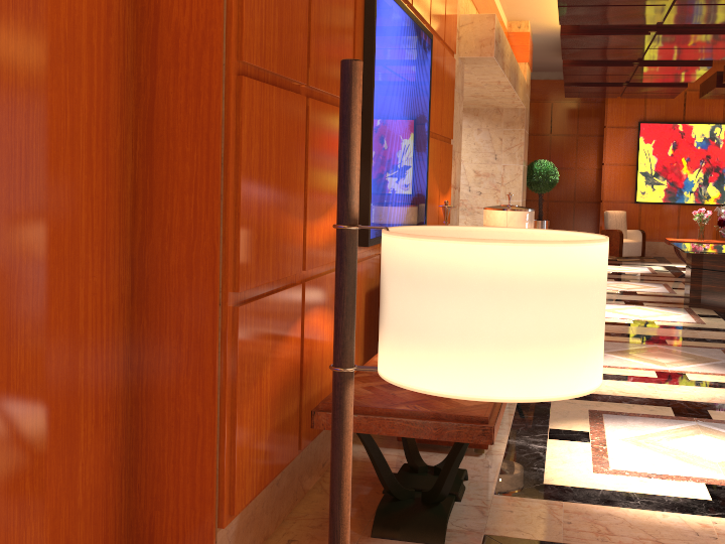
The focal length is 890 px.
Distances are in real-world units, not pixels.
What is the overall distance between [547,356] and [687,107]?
62.5 ft

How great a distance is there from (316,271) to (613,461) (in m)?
2.02

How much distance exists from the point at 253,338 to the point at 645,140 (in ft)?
55.8

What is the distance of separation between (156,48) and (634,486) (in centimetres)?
312

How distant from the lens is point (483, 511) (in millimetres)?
4102

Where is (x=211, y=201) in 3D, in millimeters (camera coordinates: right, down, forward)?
(-512, -239, 3040)

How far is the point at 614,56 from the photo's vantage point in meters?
12.3

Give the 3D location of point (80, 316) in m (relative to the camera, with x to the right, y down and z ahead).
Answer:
(-0.89, 0.14, 2.83)

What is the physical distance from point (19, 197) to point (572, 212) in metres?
19.9

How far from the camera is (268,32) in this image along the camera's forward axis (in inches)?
129

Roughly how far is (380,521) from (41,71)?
7.51ft

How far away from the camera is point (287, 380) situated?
3731 mm

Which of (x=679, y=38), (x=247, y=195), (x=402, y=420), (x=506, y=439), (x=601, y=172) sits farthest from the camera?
(x=601, y=172)

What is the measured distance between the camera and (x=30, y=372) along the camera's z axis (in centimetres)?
259

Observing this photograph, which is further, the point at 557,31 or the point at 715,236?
the point at 715,236

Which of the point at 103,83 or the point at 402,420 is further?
the point at 402,420

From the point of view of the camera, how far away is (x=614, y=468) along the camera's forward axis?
4748 millimetres

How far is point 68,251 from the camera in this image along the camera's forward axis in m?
2.74

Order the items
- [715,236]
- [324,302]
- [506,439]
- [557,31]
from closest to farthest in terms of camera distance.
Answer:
[324,302] → [506,439] → [557,31] → [715,236]

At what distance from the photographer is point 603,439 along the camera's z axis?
5.28 m

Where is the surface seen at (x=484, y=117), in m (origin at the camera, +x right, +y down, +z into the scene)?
(2.06, -2.61, 14.92)

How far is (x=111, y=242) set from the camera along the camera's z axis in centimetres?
299

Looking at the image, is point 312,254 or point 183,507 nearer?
point 183,507
